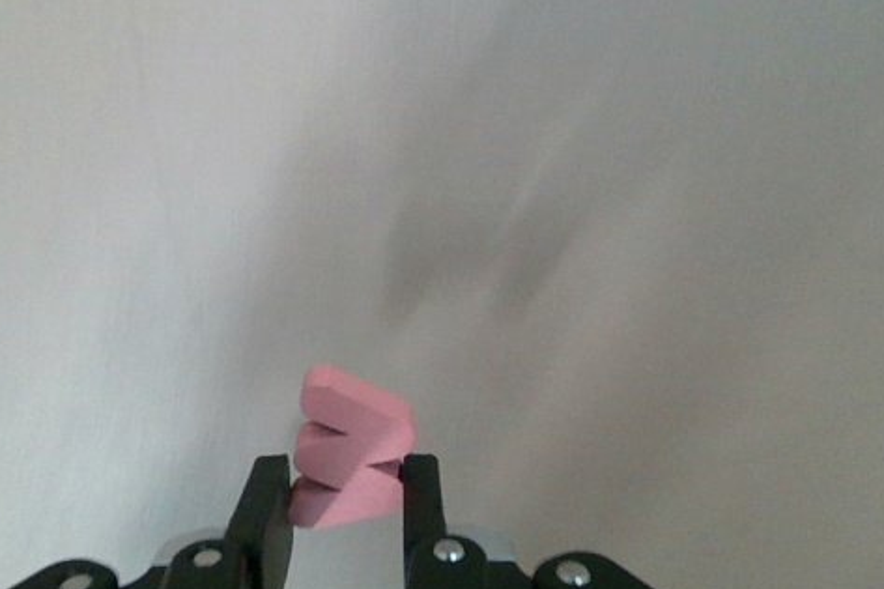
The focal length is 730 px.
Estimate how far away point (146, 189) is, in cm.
19.9
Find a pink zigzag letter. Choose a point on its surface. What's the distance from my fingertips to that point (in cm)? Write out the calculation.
Where the fingertips would meet: at (345, 490), depth ≈ 16.4 cm
Pink zigzag letter: at (350, 425), depth ≈ 14.3 cm
Forward = object depth − fingertip depth = 14.3 − 16.4 = -2.1 cm
Right of the fingertips ≈ 0.2 cm
Down from the fingertips ≈ -2.1 cm
Straight-line distance = √(forward² + right² + down²) = √((-2.1)² + 0.2² + (-2.1)²) = 3.0 cm
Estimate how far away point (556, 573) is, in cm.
10.8
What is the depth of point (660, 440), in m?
0.215
